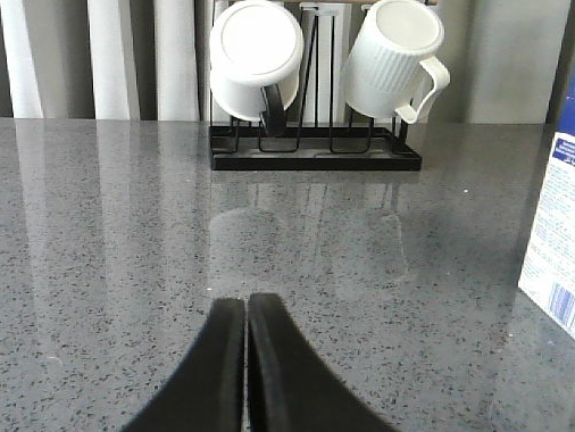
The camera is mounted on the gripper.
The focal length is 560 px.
| point 472,326 distance from lens (cm) | 34.1 |
| distance from camera to point 157,19 (cm) | 69.8 |
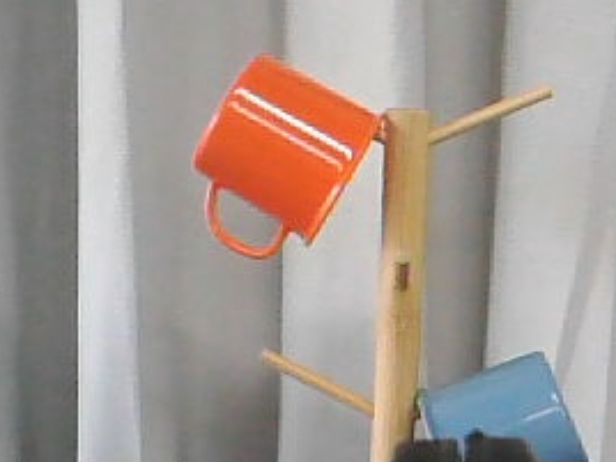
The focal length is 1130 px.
| point 293,136 distance from lens (cm) | 50.4 |
| distance from camera to point 463,398 (cm) | 54.2 |
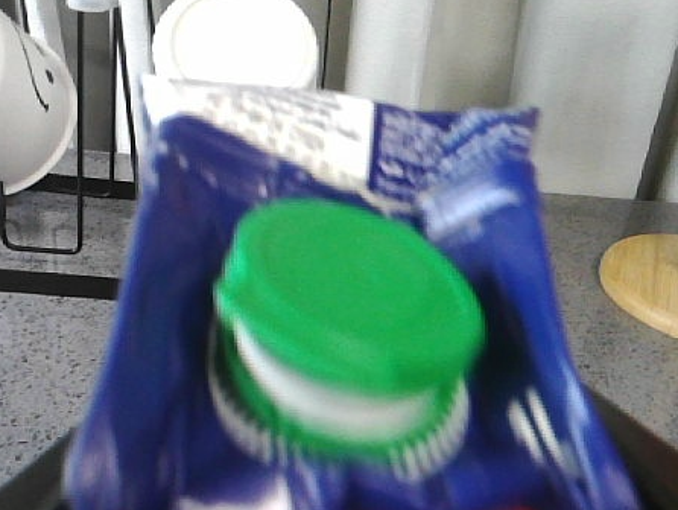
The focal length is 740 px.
| point 254,142 distance from lens (cm) | 10.6 |
| distance from camera to point 464,143 (cm) | 10.6 |
